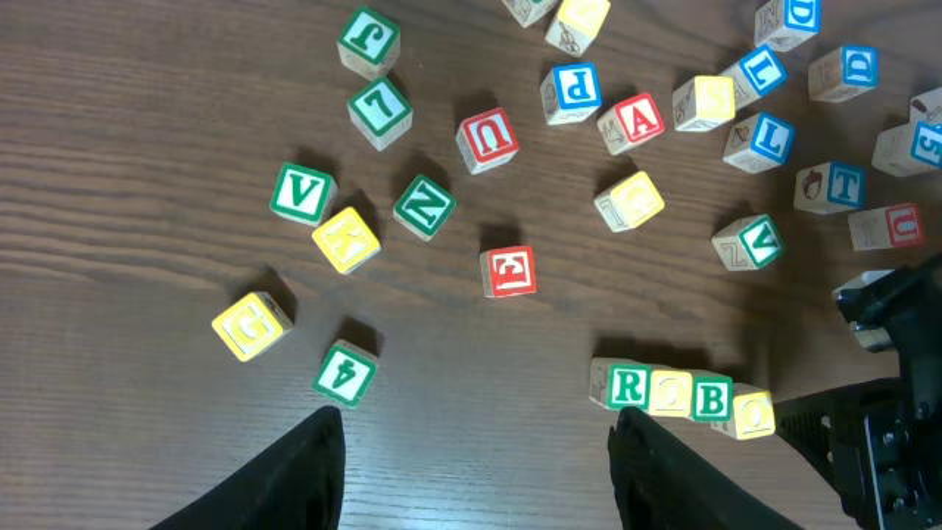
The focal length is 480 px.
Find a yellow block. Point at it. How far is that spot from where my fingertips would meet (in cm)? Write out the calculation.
Where the fingertips would meet: pixel (470, 434), depth ≈ 9.5 cm
Yellow block: pixel (348, 243), depth ≈ 29.0 cm
Ahead = object depth - fingertip depth = 29.0 - 9.5 = 19.5 cm
Right of the fingertips ≈ -7.6 cm
Down from the fingertips ≈ -4.7 cm
Distance = √(ahead² + right² + down²) = √(19.5² + (-7.6)² + (-4.7)²) = 21.4 cm
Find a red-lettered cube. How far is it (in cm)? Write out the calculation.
Location: (508, 267)
Opposite edges: (483, 275), (534, 268)
Apparent size = √((534 - 483)² + (275 - 268)²) = 51 px
Real size ≈ 3.3 cm
Distance = focal length × real size / apparent size = 480 × 3.3 / 51 = 31.1 cm
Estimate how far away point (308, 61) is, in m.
0.322
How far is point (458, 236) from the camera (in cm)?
33.2
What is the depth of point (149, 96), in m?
0.305
